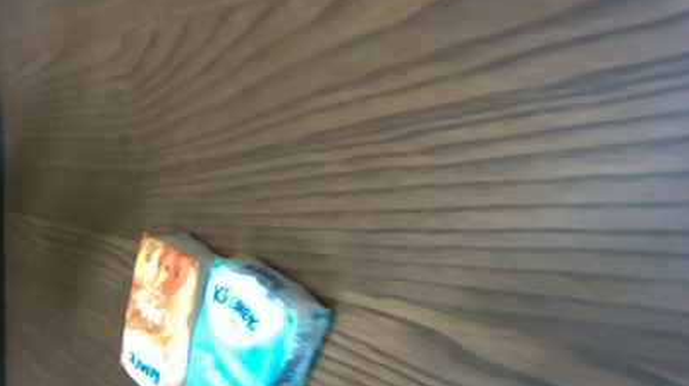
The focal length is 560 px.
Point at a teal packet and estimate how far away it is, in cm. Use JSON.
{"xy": [260, 330], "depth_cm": 21.4}
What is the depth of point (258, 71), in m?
0.252
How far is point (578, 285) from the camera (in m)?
0.161
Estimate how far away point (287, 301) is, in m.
0.214
